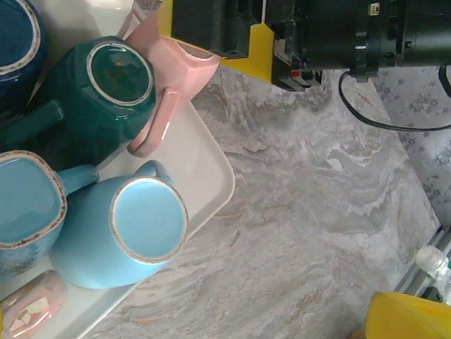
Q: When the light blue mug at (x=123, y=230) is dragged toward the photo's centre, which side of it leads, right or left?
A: Right
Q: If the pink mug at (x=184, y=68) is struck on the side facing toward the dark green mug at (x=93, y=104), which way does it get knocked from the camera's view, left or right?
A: Right
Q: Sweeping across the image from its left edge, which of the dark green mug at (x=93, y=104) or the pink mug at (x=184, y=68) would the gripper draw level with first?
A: The dark green mug
